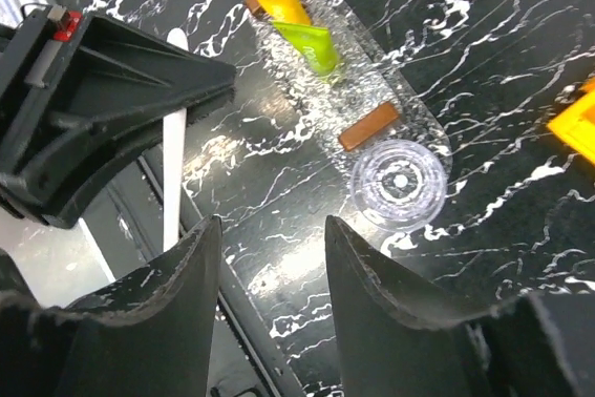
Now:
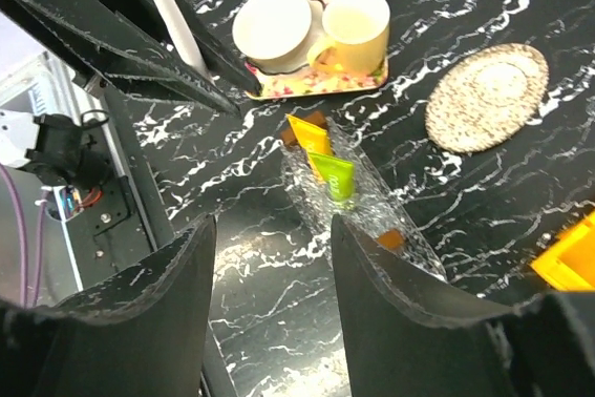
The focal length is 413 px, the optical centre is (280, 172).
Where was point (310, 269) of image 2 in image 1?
[299, 153]
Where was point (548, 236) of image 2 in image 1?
[571, 89]
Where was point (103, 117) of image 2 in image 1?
[47, 6]
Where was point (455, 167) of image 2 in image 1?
[462, 15]
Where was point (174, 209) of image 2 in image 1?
hidden
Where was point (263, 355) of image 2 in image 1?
[261, 245]
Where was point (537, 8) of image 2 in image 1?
out of view
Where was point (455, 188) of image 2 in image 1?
[462, 42]
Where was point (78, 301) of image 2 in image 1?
on the gripper
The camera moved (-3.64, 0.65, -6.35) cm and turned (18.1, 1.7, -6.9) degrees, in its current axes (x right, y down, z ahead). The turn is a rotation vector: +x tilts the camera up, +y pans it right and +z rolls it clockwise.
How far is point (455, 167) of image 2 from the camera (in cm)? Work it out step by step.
Match in image 1: (462, 15)
Lens distortion: small
Corrected for the turn = (462, 15) rotated by (-18.1, -1.7, 6.9) degrees = (446, 173)
Parallax in x = 446 - 455 = -9 px, too small to triangulate
Estimated depth: about 52.6 cm
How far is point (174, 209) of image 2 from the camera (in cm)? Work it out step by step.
Match in image 1: hidden, so can't triangulate
Estimated depth: about 61.5 cm
